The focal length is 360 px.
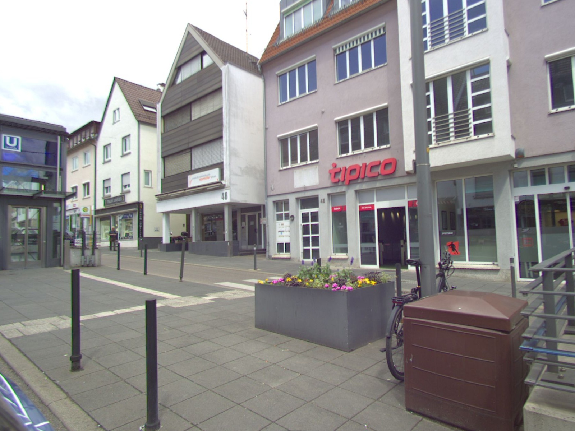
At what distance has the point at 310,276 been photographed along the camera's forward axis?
11828 mm

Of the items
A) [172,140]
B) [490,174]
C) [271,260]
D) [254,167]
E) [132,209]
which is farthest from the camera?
[132,209]

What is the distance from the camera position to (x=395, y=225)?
62.7ft

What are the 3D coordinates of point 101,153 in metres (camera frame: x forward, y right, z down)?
(31.27, -16.01, -5.17)

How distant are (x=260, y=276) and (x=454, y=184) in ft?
26.3

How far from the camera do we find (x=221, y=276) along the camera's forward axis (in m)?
12.0

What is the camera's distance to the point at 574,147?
9245 mm

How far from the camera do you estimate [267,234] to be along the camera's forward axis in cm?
2104

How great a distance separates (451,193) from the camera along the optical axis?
13.2 meters

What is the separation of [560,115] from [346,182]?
6931mm

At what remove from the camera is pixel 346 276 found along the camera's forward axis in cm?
1151

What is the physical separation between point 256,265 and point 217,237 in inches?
381

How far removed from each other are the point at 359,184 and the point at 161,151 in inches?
627

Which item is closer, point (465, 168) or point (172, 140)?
point (465, 168)

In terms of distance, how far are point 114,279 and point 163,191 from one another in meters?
14.3

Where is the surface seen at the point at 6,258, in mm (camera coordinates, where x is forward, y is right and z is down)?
(11999, -9194, 1383)

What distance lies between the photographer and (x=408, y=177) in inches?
489

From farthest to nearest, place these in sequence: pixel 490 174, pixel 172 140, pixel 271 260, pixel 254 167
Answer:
pixel 172 140 → pixel 254 167 → pixel 271 260 → pixel 490 174

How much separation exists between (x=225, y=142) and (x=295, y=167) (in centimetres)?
544

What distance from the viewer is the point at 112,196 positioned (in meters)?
29.4

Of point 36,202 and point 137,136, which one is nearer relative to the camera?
point 36,202

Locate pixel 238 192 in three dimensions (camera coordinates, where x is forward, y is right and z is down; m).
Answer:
(19.56, -2.64, -1.22)

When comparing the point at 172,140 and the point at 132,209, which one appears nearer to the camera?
the point at 172,140
